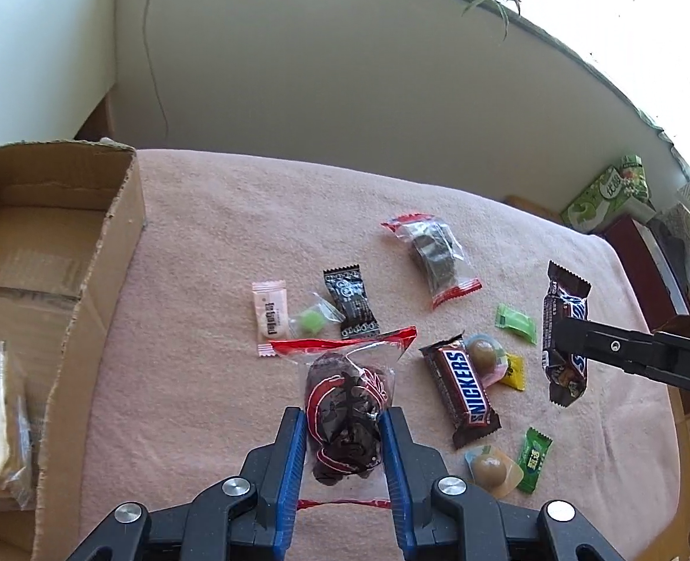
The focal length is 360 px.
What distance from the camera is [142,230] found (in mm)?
233

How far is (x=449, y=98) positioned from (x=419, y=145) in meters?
0.13

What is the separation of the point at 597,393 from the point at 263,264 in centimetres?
32.6

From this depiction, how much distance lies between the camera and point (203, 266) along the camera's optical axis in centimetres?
23.1

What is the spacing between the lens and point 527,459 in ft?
0.71

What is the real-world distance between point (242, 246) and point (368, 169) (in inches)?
23.46

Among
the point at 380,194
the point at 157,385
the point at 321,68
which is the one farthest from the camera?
the point at 321,68

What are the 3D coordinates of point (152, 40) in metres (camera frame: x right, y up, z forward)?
(-0.329, 0.431, 0.464)

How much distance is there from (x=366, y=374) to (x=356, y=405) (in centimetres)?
1.1

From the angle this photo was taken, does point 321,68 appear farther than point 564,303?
Yes

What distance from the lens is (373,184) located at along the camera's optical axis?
0.33 metres

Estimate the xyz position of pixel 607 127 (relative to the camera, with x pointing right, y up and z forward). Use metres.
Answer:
(0.644, 0.405, 0.666)

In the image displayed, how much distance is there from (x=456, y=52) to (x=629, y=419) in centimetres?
64.2

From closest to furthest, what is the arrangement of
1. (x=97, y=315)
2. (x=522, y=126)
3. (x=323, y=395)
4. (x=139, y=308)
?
(x=323, y=395)
(x=97, y=315)
(x=139, y=308)
(x=522, y=126)

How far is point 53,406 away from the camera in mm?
107

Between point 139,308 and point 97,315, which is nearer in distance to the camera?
point 97,315

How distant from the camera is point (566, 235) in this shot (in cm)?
40.4

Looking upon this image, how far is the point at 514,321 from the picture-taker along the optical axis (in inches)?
11.26

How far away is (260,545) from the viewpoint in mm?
58

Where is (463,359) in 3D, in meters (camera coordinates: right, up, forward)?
(0.081, -0.053, 0.233)

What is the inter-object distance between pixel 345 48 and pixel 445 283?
1.640ft

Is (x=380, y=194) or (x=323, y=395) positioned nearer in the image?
(x=323, y=395)

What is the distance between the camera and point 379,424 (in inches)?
4.29
